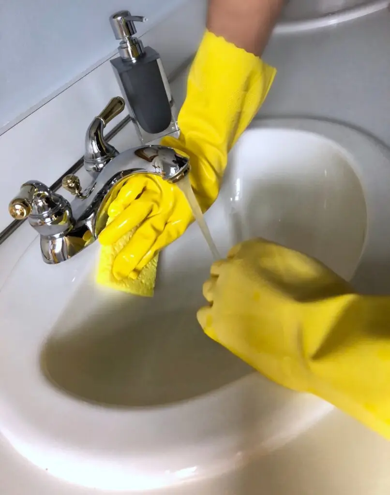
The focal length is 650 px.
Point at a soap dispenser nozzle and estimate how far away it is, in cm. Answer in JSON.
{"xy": [127, 35], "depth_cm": 72.0}
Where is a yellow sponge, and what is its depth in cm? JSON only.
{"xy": [127, 283], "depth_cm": 74.7}
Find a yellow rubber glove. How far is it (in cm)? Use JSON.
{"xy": [200, 140], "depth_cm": 78.5}
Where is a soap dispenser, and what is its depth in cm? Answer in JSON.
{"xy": [142, 81], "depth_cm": 75.7}
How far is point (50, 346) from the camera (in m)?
0.672
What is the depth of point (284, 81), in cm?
89.7
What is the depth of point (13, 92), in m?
0.729
